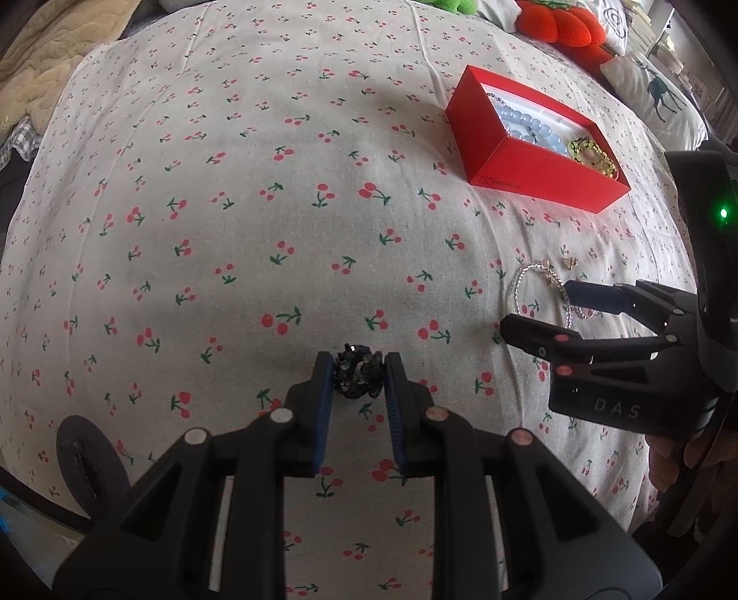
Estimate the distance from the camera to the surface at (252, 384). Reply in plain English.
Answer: Roughly 122 mm.
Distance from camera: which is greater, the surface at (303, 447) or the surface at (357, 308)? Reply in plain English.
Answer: That would be the surface at (357, 308).
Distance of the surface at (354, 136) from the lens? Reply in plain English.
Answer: That's 179 mm.
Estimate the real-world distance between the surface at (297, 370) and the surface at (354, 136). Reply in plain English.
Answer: Straight line: 156 mm.
